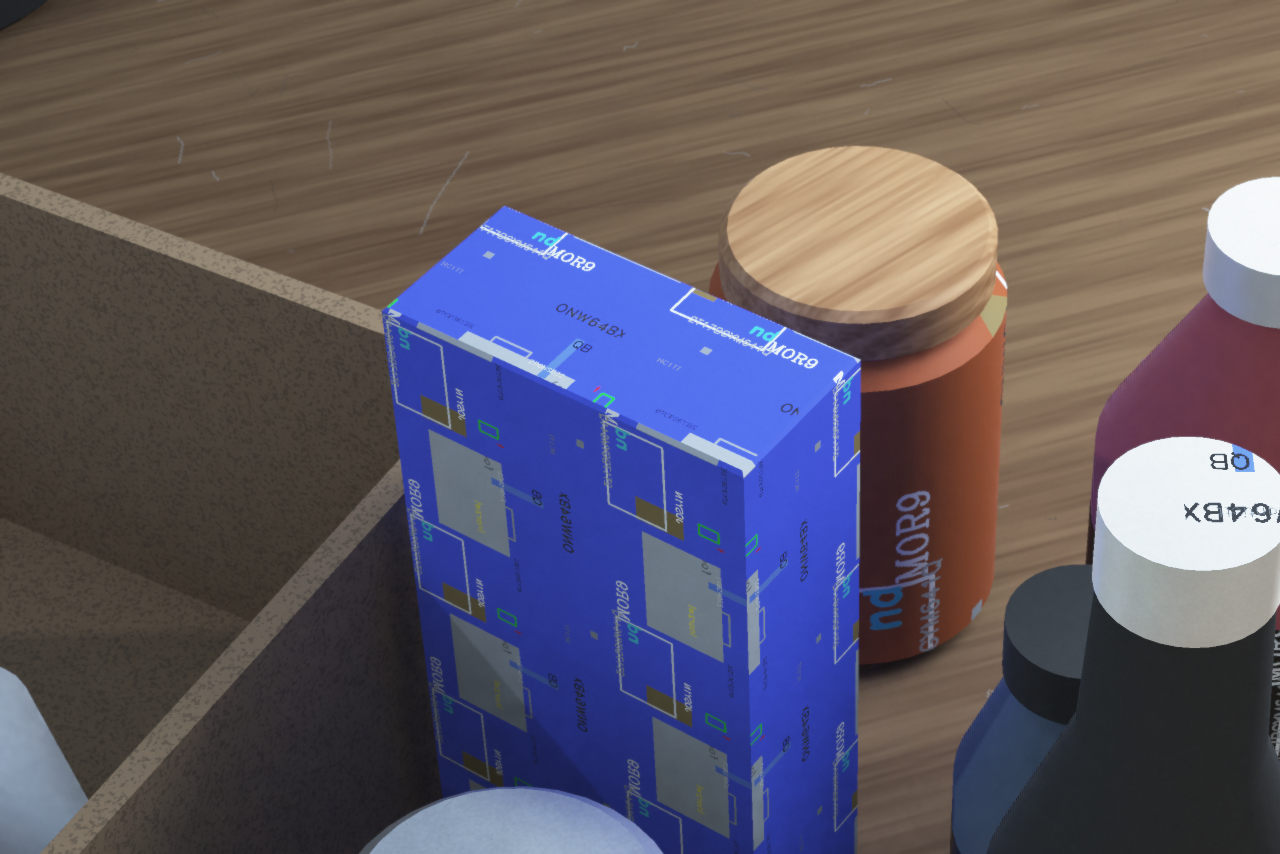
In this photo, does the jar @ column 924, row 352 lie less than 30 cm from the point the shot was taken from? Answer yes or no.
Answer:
No.
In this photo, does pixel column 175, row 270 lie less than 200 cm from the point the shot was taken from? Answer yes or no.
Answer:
Yes.
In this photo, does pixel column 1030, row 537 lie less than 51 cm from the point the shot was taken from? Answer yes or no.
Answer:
No.
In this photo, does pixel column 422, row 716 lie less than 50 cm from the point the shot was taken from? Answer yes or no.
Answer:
No.
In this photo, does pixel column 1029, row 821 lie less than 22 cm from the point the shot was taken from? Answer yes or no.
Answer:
No.
